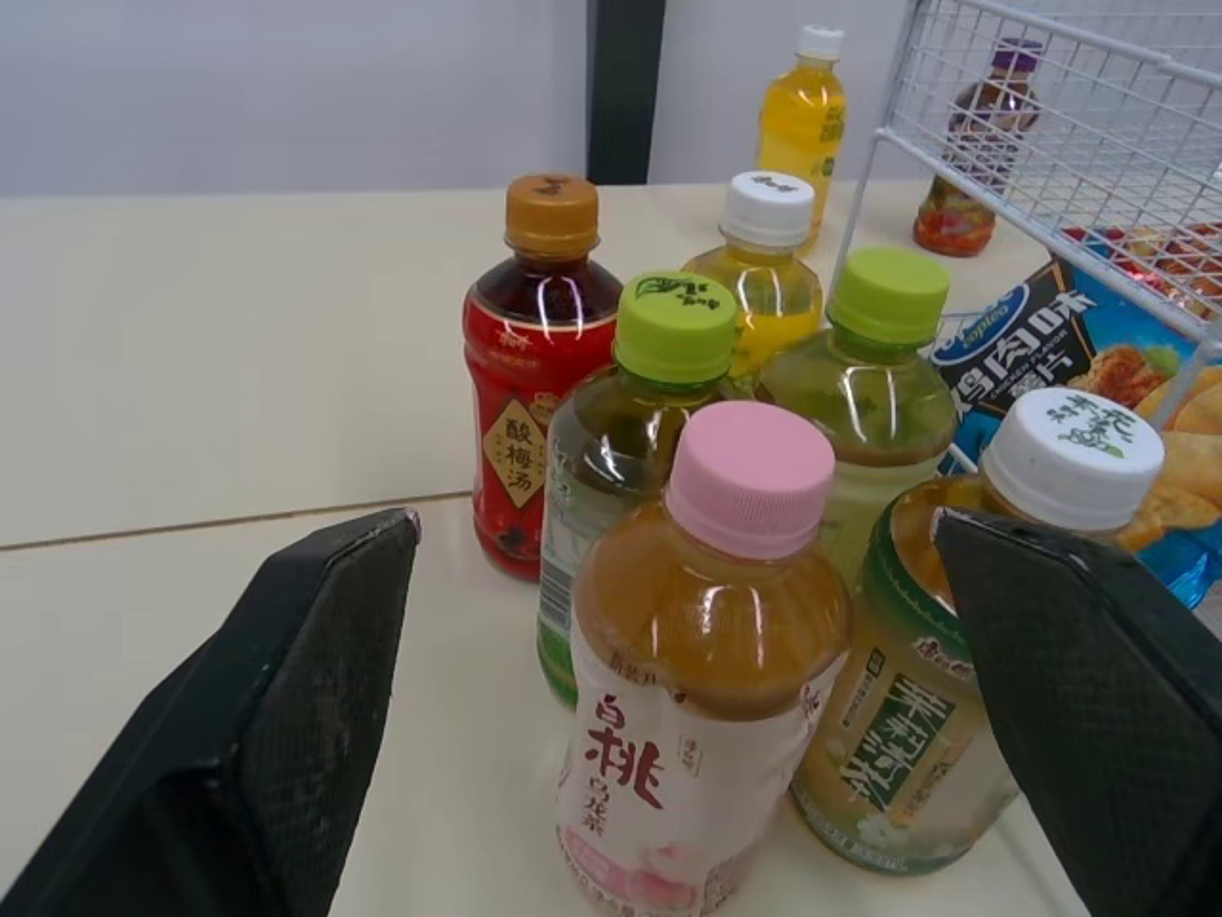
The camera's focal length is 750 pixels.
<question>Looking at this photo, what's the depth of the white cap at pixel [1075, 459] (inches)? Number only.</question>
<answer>6</answer>
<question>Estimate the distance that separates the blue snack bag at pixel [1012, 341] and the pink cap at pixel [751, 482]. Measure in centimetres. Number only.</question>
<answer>25</answer>
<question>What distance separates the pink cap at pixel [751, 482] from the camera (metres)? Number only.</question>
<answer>0.13</answer>
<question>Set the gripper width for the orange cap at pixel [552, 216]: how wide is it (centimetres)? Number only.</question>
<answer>3</answer>
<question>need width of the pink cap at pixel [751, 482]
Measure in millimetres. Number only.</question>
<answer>29</answer>
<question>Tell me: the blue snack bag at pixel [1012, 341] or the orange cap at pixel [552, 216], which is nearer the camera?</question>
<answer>orange cap</answer>
